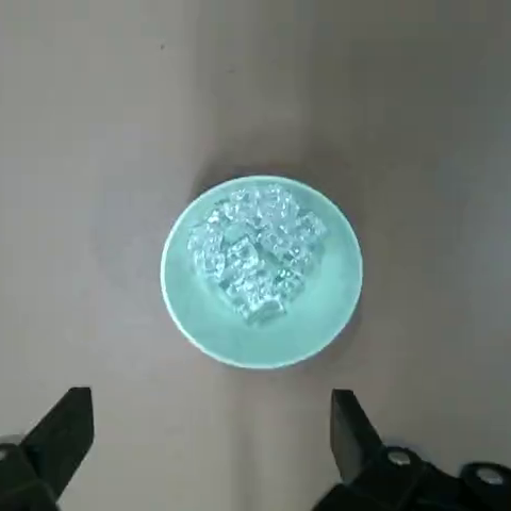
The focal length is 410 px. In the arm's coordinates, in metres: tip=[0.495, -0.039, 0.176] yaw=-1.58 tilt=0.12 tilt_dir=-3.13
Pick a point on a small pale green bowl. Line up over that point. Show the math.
Small pale green bowl: pixel (320, 313)
Spot straight below the gripper: (227, 275)
Offset right in the picture ≈ 0.068 m
Offset up in the picture ≈ -0.025 m
Picture right, in the arm's axes = (cos(yaw), sin(yaw)) = (cos(-1.58), sin(-1.58)) = (-0.009, -1.000)
Picture up, in the arm's axes = (-sin(yaw), cos(yaw)) = (1.000, -0.009)
Move = offset right × picture right + offset up × picture up = 0.068 × (-0.009, -1.000) + (-0.025) × (1.000, -0.009) = (-0.026, -0.068) m
Target = tip + move = (0.495, -0.039) + (-0.026, -0.068) = (0.469, -0.107) m
Length of the move = √((-0.026)² + (-0.068)²) = 0.073 m
Lined up before moving (within 0.02 m)? 0.073 ≥ 0.02, so no
